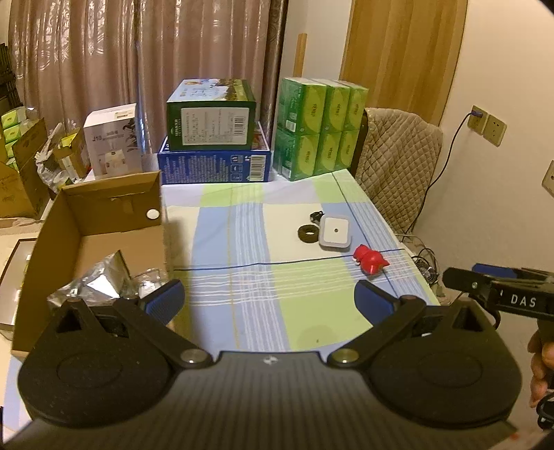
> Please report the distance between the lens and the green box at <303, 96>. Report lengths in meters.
The green box at <303, 96> sits about 0.550 m away.
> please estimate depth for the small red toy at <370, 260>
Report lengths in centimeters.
Depth: 45.2 cm.
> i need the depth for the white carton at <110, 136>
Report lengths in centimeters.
About 51.1 cm.
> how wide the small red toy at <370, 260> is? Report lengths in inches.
About 1.8 in.
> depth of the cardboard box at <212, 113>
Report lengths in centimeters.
53.0 cm or so.
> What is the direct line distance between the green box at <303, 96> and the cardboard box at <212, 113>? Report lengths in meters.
Estimated: 0.212 m.
